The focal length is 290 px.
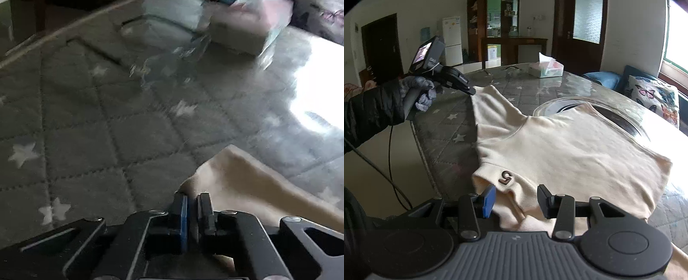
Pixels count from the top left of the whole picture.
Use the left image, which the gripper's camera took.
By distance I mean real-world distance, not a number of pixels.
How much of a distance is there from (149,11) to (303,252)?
1.922 feet

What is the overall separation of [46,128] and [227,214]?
21.1 cm

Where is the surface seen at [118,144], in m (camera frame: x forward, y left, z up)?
(0.257, 0.048, -0.004)

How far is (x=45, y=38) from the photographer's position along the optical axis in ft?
1.383

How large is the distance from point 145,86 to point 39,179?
0.570 ft

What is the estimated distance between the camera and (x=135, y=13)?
1.819 feet

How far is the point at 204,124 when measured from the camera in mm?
295

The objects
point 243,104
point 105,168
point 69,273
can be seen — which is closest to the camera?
point 69,273

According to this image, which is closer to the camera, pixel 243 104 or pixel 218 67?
pixel 243 104

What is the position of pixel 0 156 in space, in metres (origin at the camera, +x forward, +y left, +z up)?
(0.225, 0.152, -0.015)

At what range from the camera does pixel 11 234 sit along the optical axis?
172mm

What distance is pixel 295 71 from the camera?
44.1cm

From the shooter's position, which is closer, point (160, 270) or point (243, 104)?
point (160, 270)

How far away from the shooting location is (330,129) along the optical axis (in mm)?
321

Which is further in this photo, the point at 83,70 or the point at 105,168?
the point at 83,70

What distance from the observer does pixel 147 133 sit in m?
0.273

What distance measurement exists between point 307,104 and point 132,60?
0.246 m

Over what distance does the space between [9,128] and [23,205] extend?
0.097 m

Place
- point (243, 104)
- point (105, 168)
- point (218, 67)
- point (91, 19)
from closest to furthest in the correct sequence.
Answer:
point (105, 168)
point (243, 104)
point (218, 67)
point (91, 19)

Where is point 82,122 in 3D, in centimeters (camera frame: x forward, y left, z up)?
(27.4, 8.7, 1.6)

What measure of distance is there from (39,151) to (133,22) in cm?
35.7

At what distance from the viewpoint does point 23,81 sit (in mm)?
318

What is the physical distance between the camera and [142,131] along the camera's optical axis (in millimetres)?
276
